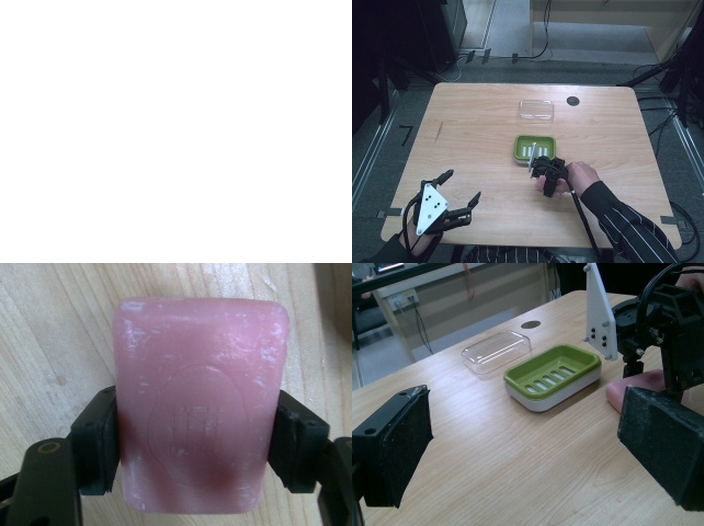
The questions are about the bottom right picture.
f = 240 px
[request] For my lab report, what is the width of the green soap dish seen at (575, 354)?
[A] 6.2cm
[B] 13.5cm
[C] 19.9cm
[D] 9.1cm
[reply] [B]
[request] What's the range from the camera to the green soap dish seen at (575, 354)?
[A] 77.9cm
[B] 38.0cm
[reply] [B]
